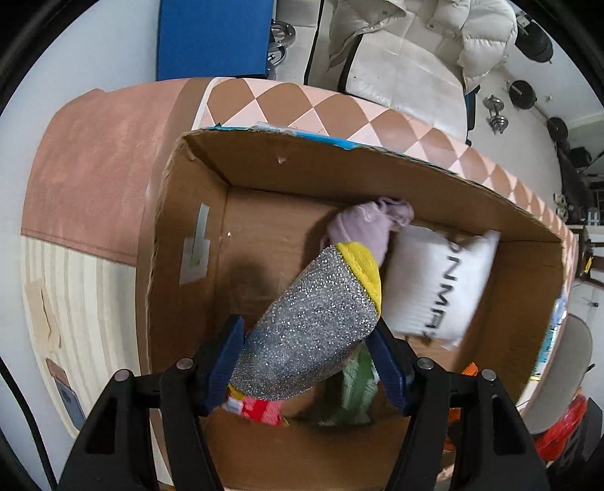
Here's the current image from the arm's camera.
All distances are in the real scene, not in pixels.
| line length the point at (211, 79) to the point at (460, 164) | 309 mm. |
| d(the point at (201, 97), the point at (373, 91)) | 512 mm. |
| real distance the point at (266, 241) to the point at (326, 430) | 214 mm. |
